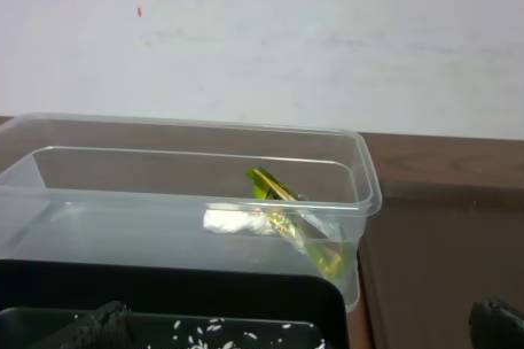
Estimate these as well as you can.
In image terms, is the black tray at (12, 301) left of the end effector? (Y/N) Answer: Y
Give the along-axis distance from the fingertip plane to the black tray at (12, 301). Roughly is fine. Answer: About 6 inches
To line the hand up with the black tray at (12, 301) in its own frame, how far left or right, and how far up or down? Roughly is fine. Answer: 9 inches to the left, 5 inches down
